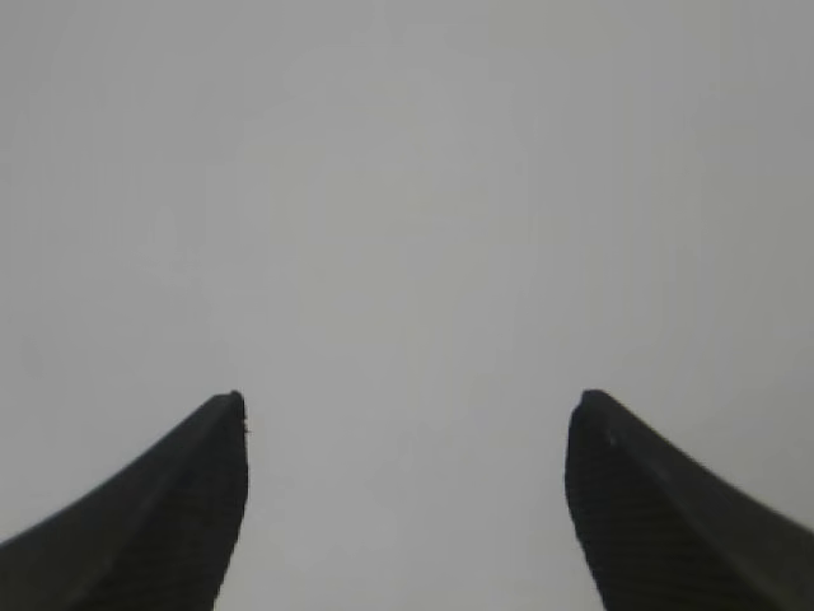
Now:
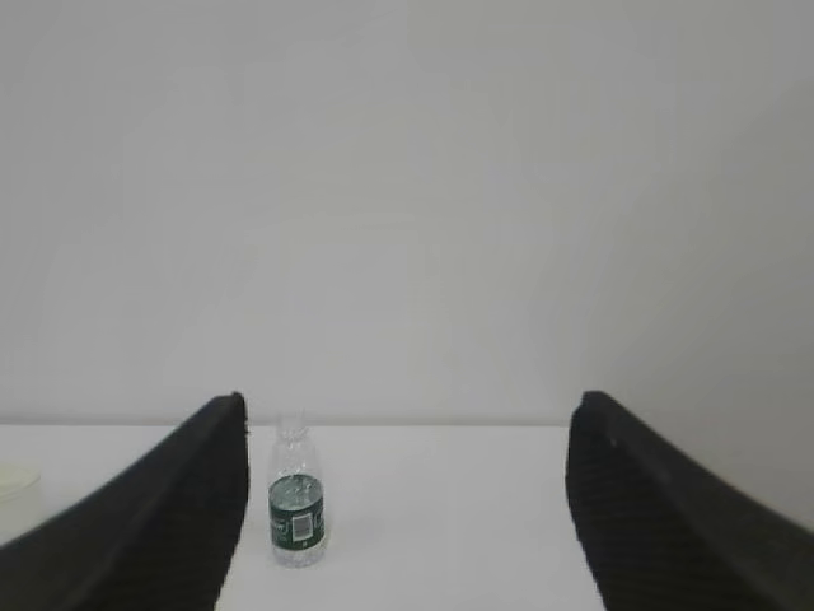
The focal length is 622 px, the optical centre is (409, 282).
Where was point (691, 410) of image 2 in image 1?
out of view
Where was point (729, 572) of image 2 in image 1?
on the gripper
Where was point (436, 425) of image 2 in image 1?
out of view
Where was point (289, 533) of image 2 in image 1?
out of view
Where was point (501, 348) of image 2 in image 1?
out of view
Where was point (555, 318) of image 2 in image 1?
out of view
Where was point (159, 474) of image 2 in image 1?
on the gripper
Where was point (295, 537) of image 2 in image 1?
out of view
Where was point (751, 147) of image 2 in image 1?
out of view
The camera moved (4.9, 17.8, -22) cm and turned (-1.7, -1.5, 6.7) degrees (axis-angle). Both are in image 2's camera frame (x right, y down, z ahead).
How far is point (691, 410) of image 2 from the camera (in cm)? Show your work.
Same point in image 1: out of view, so can't triangulate
Estimated depth ≈ 72.3 cm
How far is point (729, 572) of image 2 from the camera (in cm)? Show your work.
Same point in image 1: it moves with the camera, so can't triangulate
Estimated depth ≈ 7.3 cm
